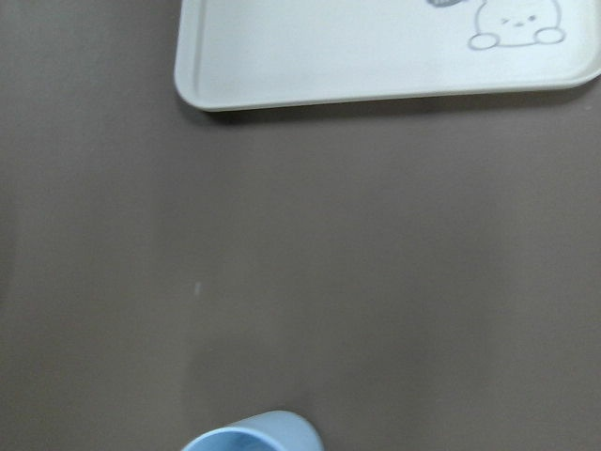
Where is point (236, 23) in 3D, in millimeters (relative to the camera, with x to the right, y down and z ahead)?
(-52, -160, 346)

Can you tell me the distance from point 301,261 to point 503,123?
0.161m

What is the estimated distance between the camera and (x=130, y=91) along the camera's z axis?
0.358 m

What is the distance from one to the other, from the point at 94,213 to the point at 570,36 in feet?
1.191

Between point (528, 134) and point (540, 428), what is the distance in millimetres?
178

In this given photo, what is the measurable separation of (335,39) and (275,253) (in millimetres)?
164

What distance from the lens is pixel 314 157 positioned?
1.018 feet

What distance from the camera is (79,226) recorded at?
34.5cm

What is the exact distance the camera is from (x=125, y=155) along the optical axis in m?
0.348

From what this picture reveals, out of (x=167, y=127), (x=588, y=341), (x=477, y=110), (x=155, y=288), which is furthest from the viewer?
(x=167, y=127)

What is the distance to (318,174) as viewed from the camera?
30.7 cm

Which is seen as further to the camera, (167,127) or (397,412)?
(167,127)

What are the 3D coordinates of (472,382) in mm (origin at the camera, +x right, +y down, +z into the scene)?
(103, 96, 261)

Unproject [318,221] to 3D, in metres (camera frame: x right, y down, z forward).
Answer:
(0.012, -0.002, 0.301)

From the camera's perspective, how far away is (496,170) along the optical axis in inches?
11.02

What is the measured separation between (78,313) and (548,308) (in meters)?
0.327

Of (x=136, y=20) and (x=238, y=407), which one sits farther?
(x=136, y=20)

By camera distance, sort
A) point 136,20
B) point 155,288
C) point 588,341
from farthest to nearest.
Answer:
point 136,20 > point 155,288 > point 588,341

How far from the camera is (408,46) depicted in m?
0.308

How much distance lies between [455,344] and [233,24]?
288mm

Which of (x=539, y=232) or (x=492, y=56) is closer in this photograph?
(x=539, y=232)

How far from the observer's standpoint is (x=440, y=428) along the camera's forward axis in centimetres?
26.1

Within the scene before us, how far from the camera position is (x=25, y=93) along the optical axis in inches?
15.13
